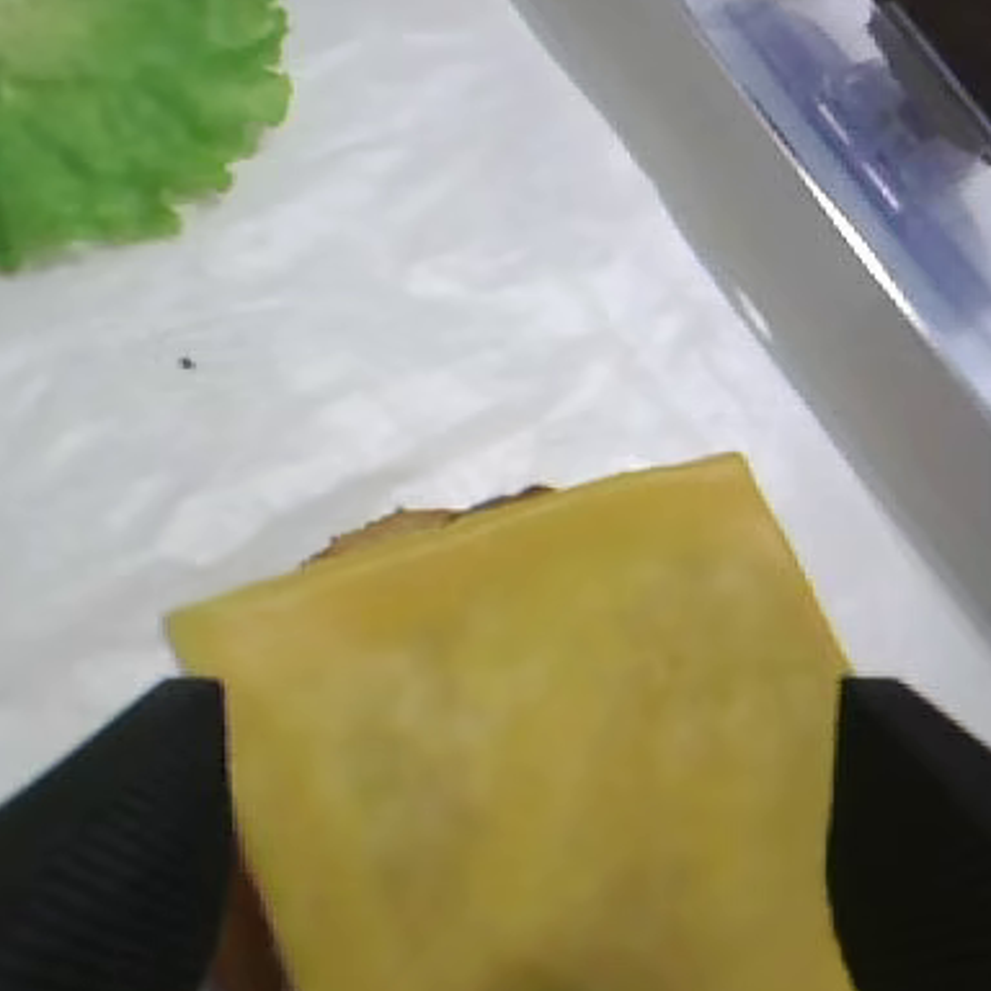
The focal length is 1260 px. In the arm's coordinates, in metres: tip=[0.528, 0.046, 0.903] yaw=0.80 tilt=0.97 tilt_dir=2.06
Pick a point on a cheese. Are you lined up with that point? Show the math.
Cheese: at (535, 729)
Where the gripper would land if lowered straight down: (456, 825)
Offset right in the image ≈ 0.009 m
Offset up in the image ≈ 0.012 m
Image right, in the arm's axes = (cos(yaw), sin(yaw)) = (cos(0.80), sin(0.80)) = (0.697, 0.717)
Image up, in the arm's axes = (-sin(yaw), cos(yaw)) = (-0.717, 0.697)
Move = offset right · image right + offset up · image up = 0.009 · (0.697, 0.717) + 0.012 · (-0.717, 0.697) = (-0.002, 0.015) m
Goal = tip + move = (0.528, 0.046) + (-0.002, 0.015) = (0.526, 0.061) m
Length of the move = √((-0.002)² + 0.015²) = 0.015 m
Lined up (within 0.02 m)? 0.015 < 0.02, so yes
